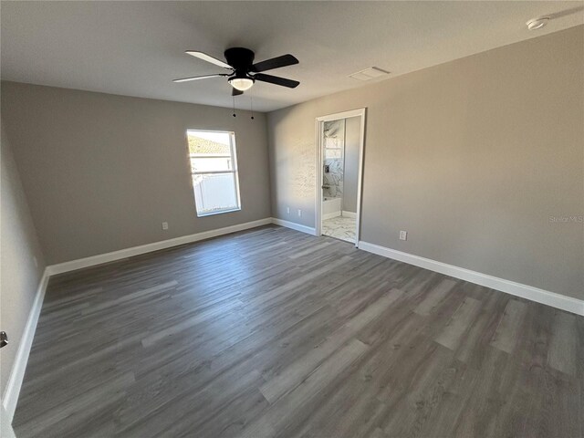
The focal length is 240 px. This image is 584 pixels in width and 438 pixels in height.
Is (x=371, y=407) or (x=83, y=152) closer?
(x=371, y=407)

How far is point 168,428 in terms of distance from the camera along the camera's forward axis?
1.33 metres

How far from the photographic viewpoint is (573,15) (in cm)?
175

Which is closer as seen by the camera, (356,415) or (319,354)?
(356,415)

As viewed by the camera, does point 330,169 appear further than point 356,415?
Yes

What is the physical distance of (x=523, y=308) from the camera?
228 cm

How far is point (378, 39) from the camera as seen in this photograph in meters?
2.02

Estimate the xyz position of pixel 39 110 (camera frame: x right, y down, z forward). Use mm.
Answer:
(-3103, -1330, 2922)

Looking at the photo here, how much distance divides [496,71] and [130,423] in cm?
401

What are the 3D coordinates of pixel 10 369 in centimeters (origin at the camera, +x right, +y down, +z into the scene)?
(-187, 100, 158)

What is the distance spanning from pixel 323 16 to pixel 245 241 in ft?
11.4

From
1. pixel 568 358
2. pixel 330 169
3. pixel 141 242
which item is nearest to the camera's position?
pixel 568 358

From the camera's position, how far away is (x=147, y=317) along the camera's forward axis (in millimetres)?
2305

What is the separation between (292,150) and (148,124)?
8.09 feet

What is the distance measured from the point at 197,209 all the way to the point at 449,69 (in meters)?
4.25

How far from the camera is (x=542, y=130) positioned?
215 cm

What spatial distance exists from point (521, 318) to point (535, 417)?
1.10 m

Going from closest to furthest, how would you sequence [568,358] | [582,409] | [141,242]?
[582,409] < [568,358] < [141,242]

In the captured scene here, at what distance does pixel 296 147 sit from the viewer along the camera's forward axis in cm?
461

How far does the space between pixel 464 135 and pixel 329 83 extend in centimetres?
174

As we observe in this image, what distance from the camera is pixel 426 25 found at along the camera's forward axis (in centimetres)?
182

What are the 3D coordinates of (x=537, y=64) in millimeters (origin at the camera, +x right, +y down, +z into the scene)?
(2163, -1366, 2098)

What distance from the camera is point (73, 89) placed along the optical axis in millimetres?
3092
